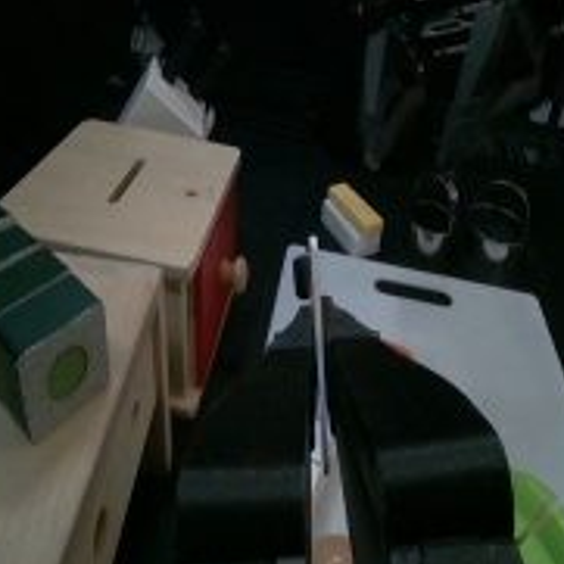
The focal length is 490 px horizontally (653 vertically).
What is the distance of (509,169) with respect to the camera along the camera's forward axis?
2.218 feet

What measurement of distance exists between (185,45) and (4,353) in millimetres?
315

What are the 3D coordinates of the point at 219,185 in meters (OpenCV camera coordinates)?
(-0.047, -0.055, 0.373)

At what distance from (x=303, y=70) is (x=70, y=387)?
709 mm

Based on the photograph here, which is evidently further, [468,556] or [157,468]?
[157,468]

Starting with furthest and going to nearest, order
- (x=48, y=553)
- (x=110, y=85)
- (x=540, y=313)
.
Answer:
(x=110, y=85) > (x=540, y=313) > (x=48, y=553)

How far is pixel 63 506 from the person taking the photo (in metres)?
0.189

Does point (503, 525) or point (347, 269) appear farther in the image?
point (347, 269)

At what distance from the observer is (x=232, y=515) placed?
0.072 m

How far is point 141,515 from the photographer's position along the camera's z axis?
323 mm

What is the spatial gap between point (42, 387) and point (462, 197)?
0.547 m

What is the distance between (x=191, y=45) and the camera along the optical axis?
444mm

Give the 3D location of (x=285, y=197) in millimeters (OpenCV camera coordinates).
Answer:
(4, -76, 582)

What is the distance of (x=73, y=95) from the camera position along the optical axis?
66.6 centimetres

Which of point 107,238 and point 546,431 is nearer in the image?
point 107,238

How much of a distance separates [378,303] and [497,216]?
0.190 meters

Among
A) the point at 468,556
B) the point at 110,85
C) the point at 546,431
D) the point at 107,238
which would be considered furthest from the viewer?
the point at 110,85

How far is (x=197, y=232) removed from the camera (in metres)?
0.332

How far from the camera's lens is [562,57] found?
0.778 m

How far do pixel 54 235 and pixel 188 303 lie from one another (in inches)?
3.53

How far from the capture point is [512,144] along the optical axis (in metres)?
0.776

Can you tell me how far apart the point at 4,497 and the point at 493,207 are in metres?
0.520

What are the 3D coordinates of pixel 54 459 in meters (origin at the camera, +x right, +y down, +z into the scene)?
(-0.090, 0.053, 0.201)
